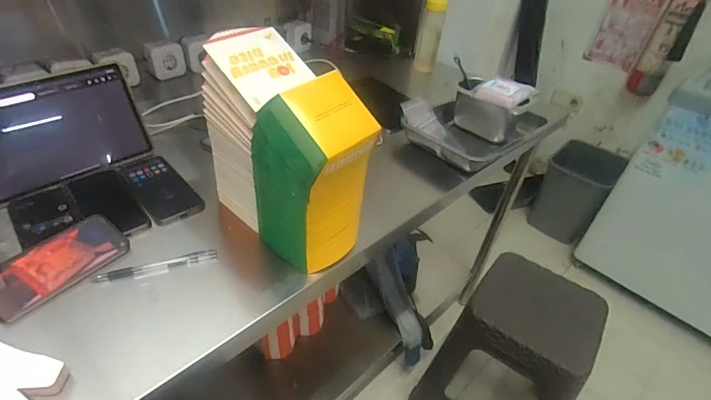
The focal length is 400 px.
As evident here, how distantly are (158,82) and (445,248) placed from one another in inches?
48.17

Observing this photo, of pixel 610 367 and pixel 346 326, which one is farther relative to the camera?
pixel 610 367

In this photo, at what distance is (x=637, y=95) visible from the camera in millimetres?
1531

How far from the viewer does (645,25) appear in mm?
1457

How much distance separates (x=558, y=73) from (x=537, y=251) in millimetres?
816

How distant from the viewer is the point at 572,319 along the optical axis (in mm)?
944

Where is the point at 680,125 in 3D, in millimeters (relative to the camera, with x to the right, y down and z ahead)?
(924, -213, 1183)

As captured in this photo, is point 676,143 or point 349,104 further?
point 676,143

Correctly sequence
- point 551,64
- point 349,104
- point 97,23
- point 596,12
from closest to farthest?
point 349,104 → point 97,23 → point 596,12 → point 551,64

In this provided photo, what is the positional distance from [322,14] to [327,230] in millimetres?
850

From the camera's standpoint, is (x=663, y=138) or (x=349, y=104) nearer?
(x=349, y=104)

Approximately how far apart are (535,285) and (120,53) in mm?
1145

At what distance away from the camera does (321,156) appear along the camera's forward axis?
1.359 feet

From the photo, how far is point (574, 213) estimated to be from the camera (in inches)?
62.48

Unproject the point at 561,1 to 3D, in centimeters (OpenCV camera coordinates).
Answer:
(84.7, -81.9, 169.0)

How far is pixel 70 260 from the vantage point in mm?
507

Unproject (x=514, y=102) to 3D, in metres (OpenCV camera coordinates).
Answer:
(0.296, -0.182, 0.764)

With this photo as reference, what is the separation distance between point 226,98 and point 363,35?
86.5 cm

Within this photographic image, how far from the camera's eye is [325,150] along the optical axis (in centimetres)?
41.3

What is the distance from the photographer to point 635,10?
1.49 meters

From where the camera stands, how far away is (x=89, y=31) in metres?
0.92

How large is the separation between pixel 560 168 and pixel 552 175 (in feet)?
0.17

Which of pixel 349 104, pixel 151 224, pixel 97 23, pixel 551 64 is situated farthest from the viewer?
pixel 551 64
